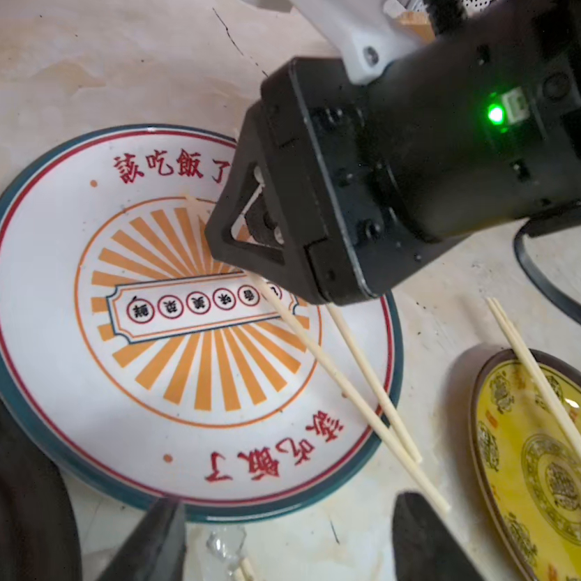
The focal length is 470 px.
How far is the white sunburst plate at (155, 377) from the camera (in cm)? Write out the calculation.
Physical size ≈ 17.7 cm
Edges: (58, 147), (238, 519)
Apparent size = √((238 - 58)² + (519 - 147)²) = 413 px
Depth = focal length × physical size / apparent size = 470 × 17.7 / 413 = 20.1 cm
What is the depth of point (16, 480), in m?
0.153
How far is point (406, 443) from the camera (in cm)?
21.1
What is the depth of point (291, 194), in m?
0.141
